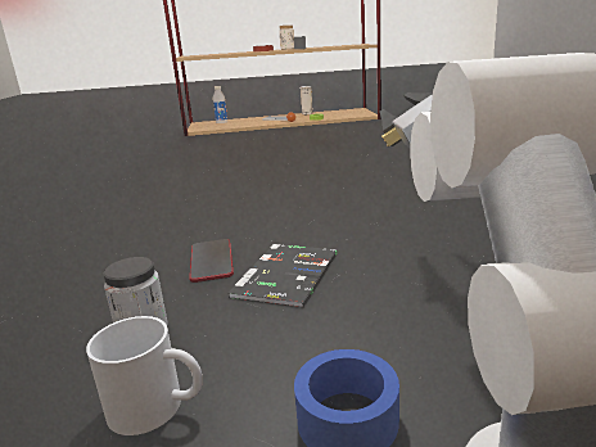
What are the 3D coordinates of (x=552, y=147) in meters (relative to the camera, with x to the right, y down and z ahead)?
(0.177, -0.053, 0.316)

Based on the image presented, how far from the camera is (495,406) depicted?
0.487m

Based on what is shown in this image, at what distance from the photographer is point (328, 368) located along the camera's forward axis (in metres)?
0.505

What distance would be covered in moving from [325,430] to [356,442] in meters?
0.030

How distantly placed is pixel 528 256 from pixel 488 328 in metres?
0.058

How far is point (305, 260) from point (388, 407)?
40.2cm

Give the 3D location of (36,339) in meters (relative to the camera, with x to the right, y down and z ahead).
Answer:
(-0.367, 0.163, 0.669)

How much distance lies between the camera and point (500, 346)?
0.308m

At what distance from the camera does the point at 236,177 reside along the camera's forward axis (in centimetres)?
136.3

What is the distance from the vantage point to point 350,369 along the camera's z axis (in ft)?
1.672

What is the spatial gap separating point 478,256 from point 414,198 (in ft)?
1.044

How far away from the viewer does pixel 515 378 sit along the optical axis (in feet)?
0.951

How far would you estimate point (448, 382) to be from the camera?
1.723 feet

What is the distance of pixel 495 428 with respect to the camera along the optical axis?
16.45 inches

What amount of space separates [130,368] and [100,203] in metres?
0.861

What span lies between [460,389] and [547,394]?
0.256m

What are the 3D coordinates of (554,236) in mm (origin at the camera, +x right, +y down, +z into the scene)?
(168, 9, 299)

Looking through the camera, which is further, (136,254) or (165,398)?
(136,254)

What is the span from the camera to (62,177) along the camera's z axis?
1.503m
